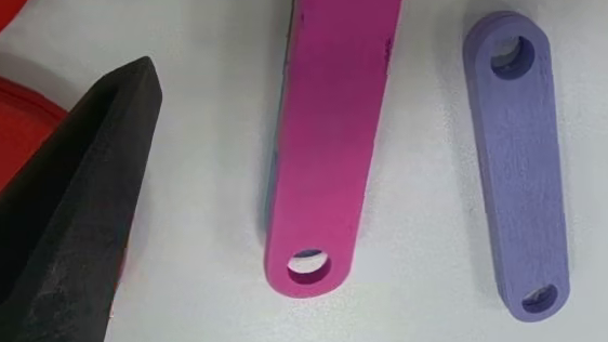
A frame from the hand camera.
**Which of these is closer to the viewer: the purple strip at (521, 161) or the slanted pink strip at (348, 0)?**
the slanted pink strip

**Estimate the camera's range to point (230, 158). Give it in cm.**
15.5 cm

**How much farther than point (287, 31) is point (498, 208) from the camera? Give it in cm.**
2.3 cm

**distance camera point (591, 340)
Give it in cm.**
20.2 cm

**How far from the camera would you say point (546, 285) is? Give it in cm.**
18.2 cm

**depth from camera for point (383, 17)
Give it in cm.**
13.5 cm

